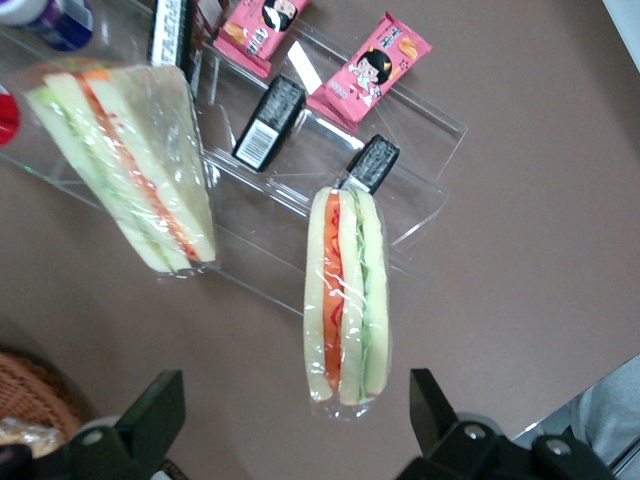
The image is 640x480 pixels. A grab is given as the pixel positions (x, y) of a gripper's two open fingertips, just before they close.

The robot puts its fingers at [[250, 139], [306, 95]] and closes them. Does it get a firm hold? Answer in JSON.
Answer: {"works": false, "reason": "finger_hits_object"}

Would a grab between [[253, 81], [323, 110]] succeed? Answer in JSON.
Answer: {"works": true}

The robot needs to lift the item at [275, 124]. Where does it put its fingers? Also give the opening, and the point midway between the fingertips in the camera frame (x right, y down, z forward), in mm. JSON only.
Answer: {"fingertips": [[260, 74], [298, 162]], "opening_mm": 78, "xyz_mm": [-38, -102, 322]}

